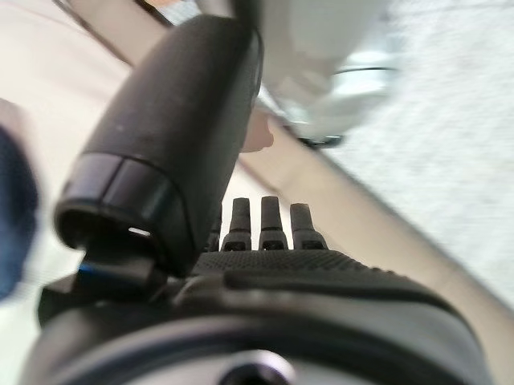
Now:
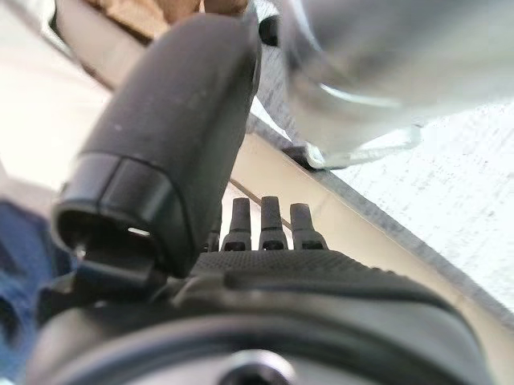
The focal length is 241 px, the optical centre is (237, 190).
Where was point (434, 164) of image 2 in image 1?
[436, 138]
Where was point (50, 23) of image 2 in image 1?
out of view
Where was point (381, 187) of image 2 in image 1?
[380, 162]
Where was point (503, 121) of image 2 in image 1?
[511, 94]
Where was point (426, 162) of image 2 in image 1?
[427, 136]
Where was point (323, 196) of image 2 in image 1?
[308, 154]
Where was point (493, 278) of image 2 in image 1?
[499, 263]
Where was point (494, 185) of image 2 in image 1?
[501, 162]
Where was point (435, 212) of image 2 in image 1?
[436, 189]
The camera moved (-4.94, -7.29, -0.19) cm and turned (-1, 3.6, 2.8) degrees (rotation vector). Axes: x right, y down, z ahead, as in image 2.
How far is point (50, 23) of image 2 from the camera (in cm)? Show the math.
Same point in image 1: out of view, so can't triangulate
Estimated depth ≈ 44.1 cm
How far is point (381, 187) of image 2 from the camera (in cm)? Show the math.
Same point in image 1: (380, 162)
Lens distortion: small
Without the rotation = (380, 162) rotated by (1, -3.6, -2.8) degrees = (359, 152)
Disparity in y = 152 − 187 = -35 px
Pixels from centre = 152 − 190 = -38 px
Depth = (focal length × move down − pixels from centre × move ahead) / disparity = (241 × (-7.29) − (-38) × (-0.19)) / (-35) = (-1756.89 − 7.22) / (-35) = -1764.11 / (-35) = 50.4 cm
